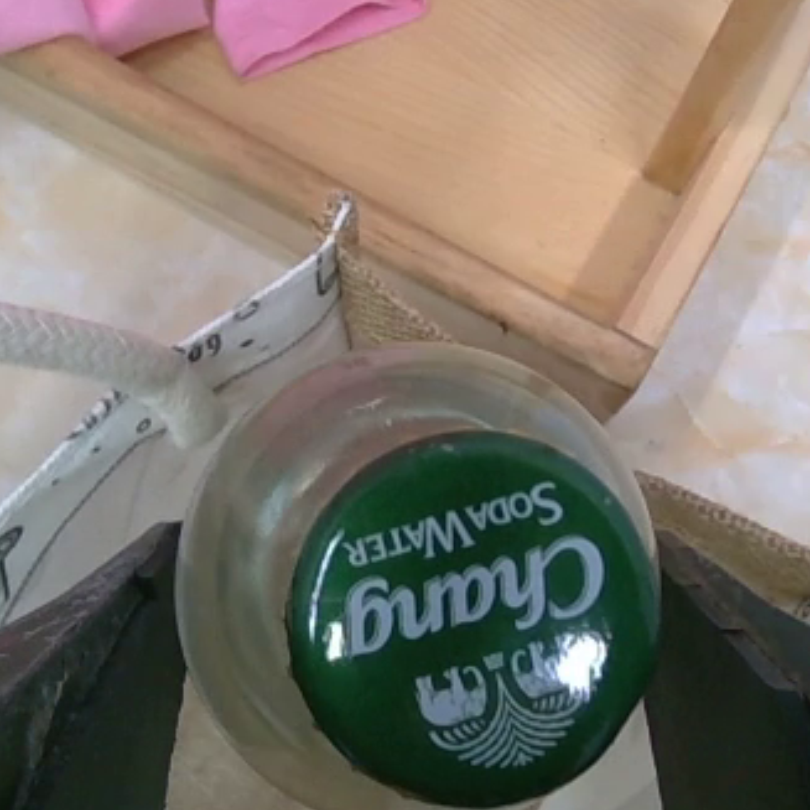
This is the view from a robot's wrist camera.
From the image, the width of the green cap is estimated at 0.037 meters.
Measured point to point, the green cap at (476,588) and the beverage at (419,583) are 0.006 meters apart.
